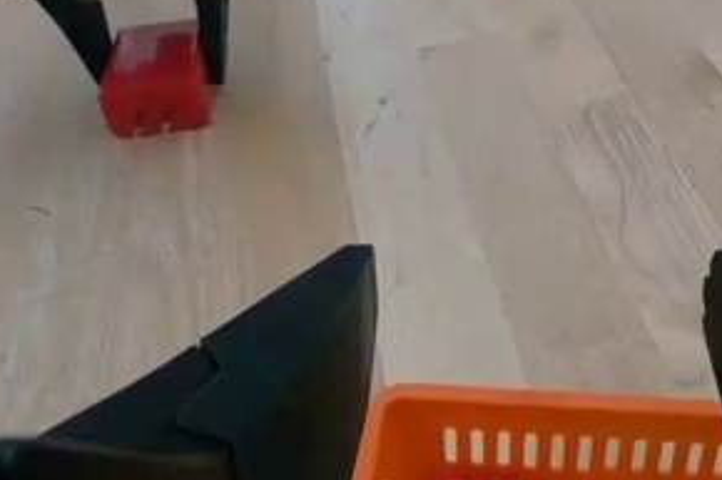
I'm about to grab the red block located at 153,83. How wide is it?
4.6 cm.
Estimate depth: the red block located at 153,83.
36.5 cm.
